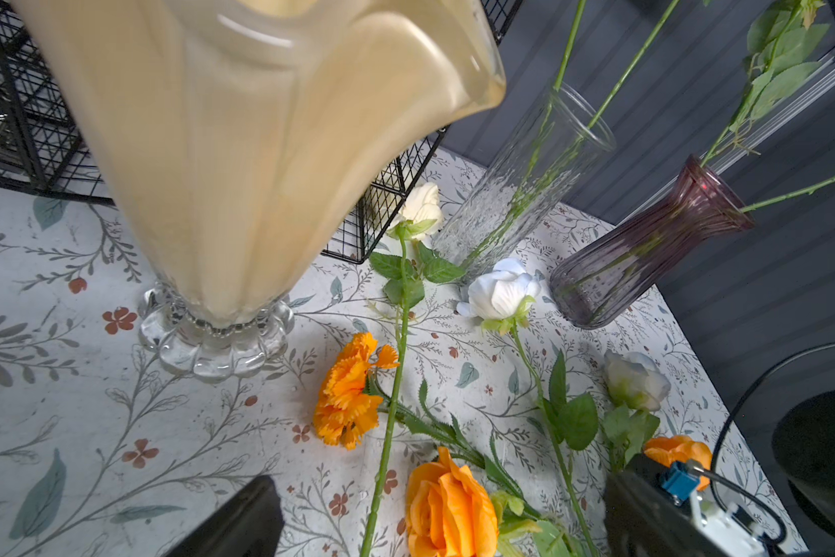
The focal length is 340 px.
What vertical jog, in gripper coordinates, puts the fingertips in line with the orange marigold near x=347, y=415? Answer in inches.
down by 2.8 inches

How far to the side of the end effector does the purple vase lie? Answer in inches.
right by 8.4 inches

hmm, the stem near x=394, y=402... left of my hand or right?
left

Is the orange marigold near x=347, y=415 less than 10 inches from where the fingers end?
yes

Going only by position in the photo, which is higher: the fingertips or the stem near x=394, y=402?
the stem near x=394, y=402

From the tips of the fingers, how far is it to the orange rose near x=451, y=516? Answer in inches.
approx. 4.2 inches

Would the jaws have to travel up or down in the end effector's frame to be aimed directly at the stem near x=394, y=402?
down

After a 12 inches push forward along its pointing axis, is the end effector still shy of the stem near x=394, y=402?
no

